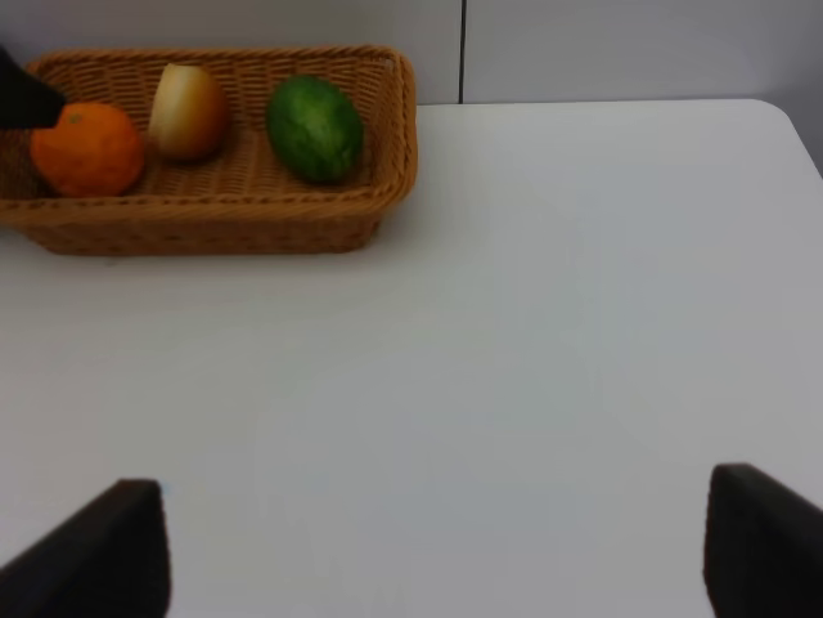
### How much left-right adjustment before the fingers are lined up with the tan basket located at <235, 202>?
0.113 m to the left

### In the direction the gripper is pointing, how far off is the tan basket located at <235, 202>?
0.384 m

